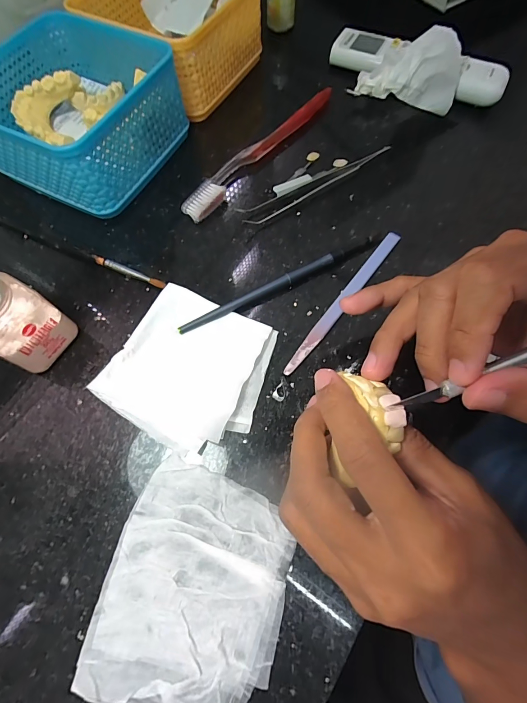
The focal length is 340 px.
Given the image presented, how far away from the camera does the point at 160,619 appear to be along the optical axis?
0.571ft

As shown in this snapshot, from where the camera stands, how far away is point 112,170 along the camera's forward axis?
243 millimetres

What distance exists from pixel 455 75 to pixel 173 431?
0.409 m

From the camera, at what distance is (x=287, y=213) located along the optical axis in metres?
0.264

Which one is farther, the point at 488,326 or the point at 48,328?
the point at 48,328

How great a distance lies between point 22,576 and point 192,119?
0.358 meters

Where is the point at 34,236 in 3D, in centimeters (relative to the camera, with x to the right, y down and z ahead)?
(-18.0, -9.0, 26.1)

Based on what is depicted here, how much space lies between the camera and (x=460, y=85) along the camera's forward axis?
0.324 meters

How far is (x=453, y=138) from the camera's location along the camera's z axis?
0.303 m

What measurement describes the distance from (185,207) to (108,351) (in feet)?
0.412

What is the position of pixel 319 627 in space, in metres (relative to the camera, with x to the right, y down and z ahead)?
(0.028, 0.137, 0.172)

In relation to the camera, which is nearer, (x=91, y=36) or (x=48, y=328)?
(x=48, y=328)

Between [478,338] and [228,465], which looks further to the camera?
[228,465]

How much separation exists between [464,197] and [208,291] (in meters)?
0.217

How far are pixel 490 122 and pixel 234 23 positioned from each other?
26.0 centimetres

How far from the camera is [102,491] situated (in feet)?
0.643

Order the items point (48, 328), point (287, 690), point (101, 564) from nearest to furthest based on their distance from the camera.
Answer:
point (287, 690), point (101, 564), point (48, 328)

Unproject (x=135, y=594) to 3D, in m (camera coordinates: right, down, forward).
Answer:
(-0.067, 0.126, 0.178)

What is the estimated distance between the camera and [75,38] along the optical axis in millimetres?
275

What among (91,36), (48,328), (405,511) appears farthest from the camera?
(91,36)

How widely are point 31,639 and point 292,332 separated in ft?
0.705

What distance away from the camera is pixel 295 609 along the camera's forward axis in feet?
0.571

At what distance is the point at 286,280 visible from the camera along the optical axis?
0.773ft
